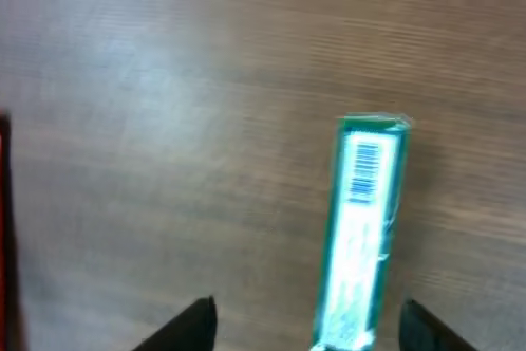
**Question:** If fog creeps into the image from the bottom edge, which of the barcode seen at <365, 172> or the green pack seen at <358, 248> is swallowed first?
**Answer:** the green pack

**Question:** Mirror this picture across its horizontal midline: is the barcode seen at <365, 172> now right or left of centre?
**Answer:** right

